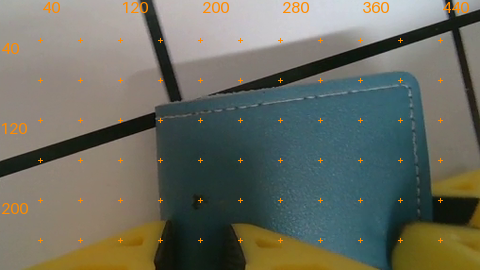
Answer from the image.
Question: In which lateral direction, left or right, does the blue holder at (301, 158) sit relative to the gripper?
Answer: Right.

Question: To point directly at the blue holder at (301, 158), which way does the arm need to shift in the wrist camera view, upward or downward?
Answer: Up.

